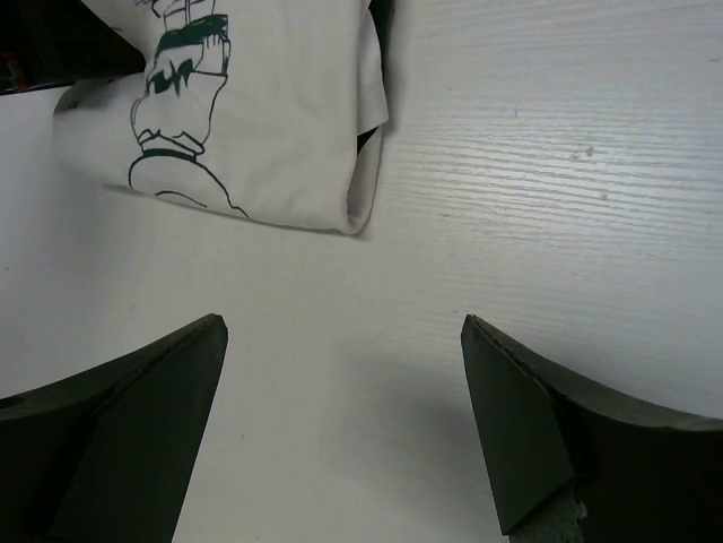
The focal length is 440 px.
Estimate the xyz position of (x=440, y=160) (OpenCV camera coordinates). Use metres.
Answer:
(0.043, -0.064, 0.241)

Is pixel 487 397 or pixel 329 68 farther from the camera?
pixel 329 68

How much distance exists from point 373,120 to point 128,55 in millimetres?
191

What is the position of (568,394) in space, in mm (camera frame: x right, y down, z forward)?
(39, 22, 83)

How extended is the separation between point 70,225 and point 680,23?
45.2 centimetres

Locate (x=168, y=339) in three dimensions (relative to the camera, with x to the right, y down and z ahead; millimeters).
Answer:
(-51, 16, 116)

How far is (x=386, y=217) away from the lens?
25.5 cm

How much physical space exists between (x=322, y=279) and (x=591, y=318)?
0.492ft

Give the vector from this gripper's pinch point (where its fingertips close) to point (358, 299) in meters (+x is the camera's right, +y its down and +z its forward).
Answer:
(0.004, -0.004, 0.114)

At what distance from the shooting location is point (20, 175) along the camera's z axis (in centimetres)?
42.9

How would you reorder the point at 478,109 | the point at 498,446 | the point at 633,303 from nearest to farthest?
1. the point at 498,446
2. the point at 633,303
3. the point at 478,109

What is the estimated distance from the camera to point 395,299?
25.3 centimetres

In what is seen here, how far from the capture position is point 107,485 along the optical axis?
82 millimetres

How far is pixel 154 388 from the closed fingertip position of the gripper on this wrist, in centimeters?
6.5

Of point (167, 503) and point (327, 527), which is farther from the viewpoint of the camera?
point (327, 527)

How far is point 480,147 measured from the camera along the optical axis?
9.07 inches

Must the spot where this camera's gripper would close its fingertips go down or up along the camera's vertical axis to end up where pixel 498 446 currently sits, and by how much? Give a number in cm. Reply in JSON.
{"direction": "down", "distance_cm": 2.6}

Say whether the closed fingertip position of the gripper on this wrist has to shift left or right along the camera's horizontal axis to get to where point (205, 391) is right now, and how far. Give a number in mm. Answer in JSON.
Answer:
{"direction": "left", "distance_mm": 40}

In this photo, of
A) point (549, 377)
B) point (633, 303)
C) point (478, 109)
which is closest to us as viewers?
point (549, 377)

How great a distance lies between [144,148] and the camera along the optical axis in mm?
300

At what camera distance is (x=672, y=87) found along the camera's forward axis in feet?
0.632

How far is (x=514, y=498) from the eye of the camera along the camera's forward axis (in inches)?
4.00

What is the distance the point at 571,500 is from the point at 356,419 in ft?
0.655

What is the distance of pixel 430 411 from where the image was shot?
245 millimetres

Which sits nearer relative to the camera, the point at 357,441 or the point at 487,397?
the point at 487,397

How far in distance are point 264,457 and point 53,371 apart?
0.822 ft

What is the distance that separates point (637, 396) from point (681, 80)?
0.141 m
